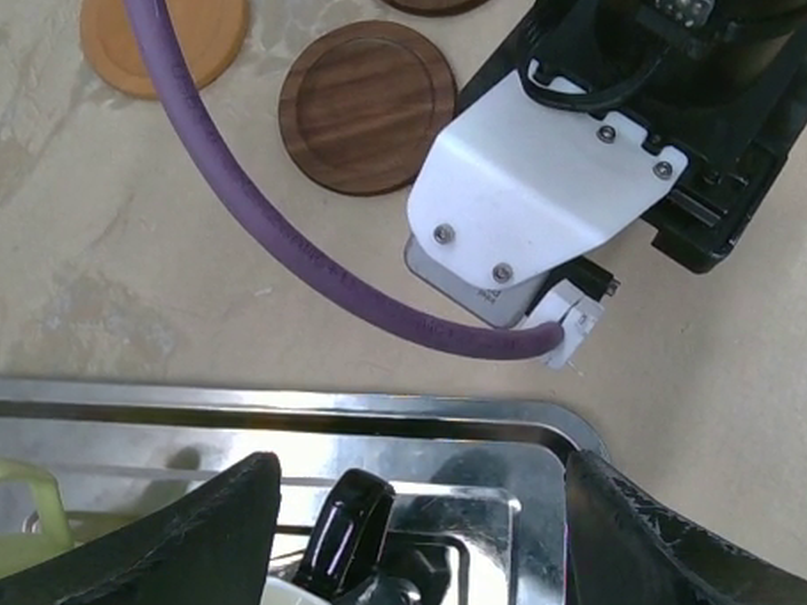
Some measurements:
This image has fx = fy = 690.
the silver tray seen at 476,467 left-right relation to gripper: Right.
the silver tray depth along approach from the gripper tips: 10 cm.
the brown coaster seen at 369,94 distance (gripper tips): 25 cm.
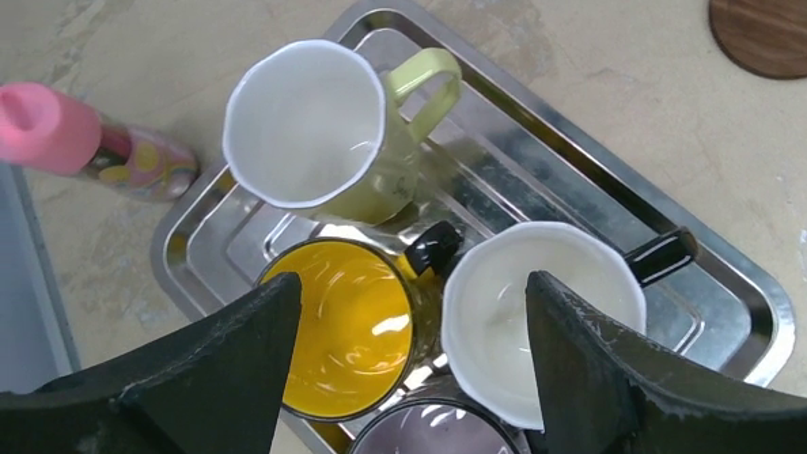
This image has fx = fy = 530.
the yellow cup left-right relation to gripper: Left.
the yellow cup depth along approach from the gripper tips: 8 cm.
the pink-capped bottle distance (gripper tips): 22 cm.
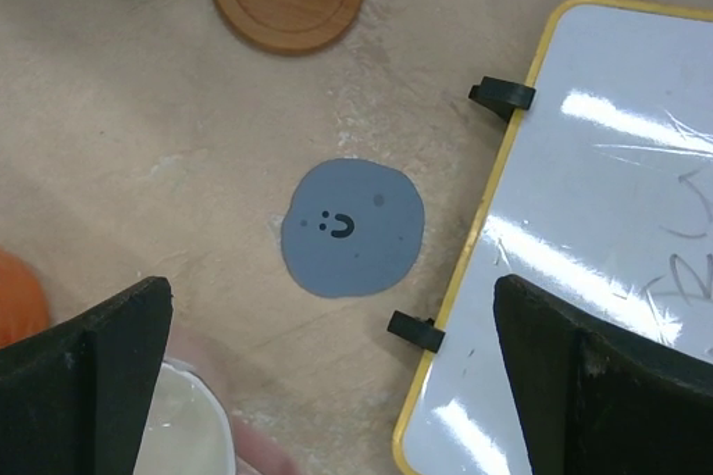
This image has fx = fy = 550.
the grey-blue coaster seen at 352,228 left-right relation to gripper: Right.
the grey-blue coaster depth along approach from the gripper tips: 12 cm.
